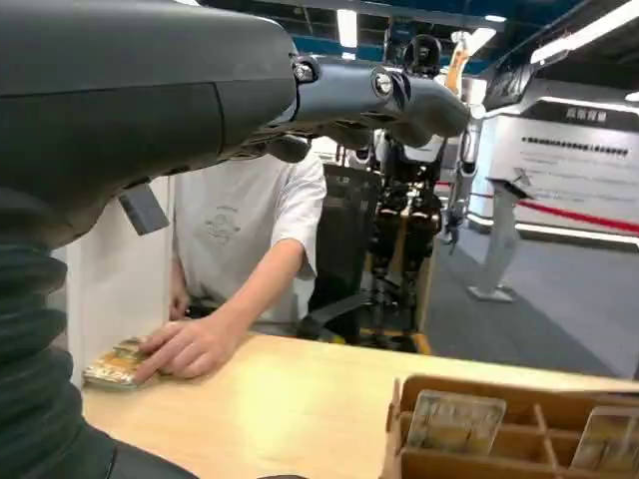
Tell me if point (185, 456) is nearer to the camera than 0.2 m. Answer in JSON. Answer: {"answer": false}
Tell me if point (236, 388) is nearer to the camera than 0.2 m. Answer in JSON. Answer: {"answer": false}
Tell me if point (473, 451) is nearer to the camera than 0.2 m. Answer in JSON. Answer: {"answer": false}
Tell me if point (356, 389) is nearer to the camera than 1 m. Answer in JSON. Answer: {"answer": true}
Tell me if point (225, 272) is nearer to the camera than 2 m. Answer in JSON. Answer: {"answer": true}
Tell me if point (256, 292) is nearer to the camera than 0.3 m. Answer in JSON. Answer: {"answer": false}
